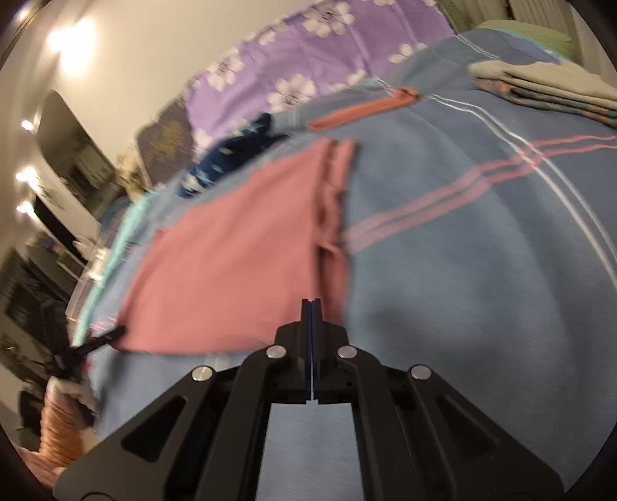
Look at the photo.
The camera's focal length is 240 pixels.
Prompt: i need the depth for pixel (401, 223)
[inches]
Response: The depth is 7.1 in.

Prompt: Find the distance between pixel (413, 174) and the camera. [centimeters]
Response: Roughly 19.9 cm from the viewpoint.

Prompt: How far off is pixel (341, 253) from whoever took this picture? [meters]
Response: Depth: 0.186 m.

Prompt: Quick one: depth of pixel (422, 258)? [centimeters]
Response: Depth: 15.5 cm.

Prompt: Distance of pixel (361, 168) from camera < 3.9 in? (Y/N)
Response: N

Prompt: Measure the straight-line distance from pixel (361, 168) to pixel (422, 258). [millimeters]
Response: It's about 131 mm.

